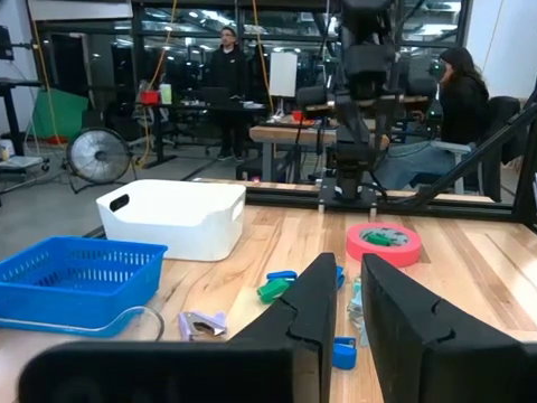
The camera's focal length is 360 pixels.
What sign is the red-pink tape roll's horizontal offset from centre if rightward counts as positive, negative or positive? Positive
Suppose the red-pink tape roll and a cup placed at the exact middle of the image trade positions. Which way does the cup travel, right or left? Right
